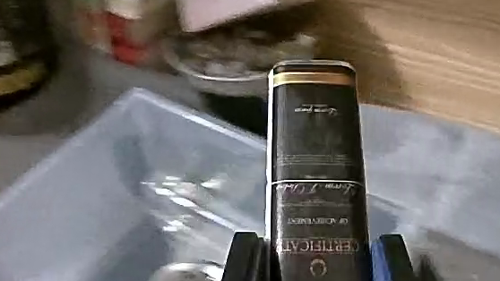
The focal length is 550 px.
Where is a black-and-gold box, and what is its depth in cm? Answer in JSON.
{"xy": [314, 215], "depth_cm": 12.2}
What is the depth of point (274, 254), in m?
0.12
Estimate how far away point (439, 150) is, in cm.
34.7
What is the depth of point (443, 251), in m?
0.29
